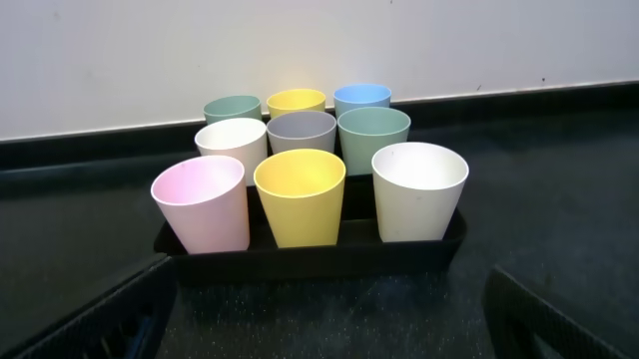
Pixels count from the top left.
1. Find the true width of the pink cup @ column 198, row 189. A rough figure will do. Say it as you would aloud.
Sixty-seven millimetres.
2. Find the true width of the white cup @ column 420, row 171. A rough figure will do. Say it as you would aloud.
Sixty-four millimetres.
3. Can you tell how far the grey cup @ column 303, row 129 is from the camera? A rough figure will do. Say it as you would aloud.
Three hundred sixty-nine millimetres.
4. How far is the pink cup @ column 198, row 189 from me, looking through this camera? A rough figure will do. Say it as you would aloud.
Two hundred ninety-two millimetres.
